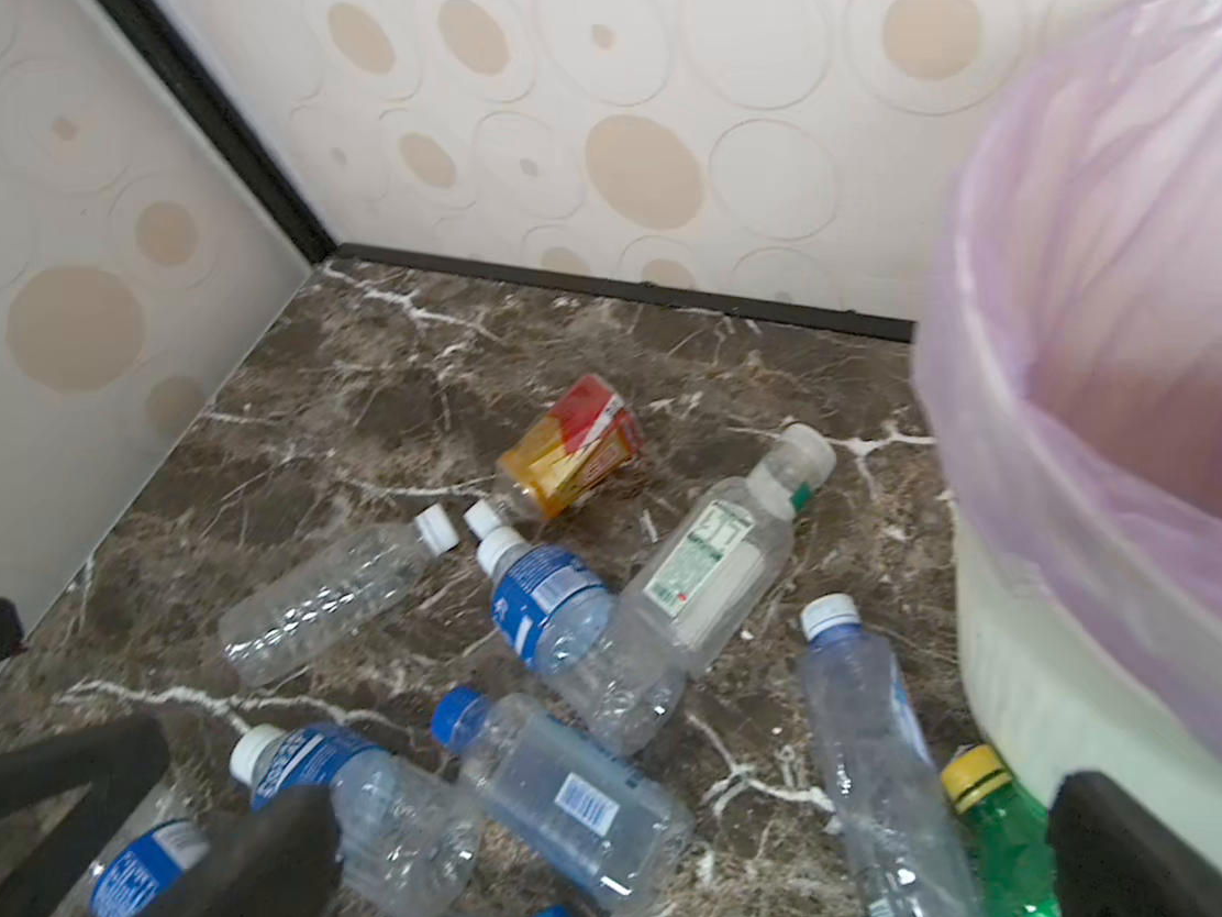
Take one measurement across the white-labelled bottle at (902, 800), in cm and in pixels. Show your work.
Real span ≈ 5.3 cm
Endpoints: (839, 823), (941, 787)
Span in pixels = sqrt((941 - 839)^2 + (823 - 787)^2) = 108 px
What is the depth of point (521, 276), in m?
0.72
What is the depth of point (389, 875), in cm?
38.1
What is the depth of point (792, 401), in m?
0.56
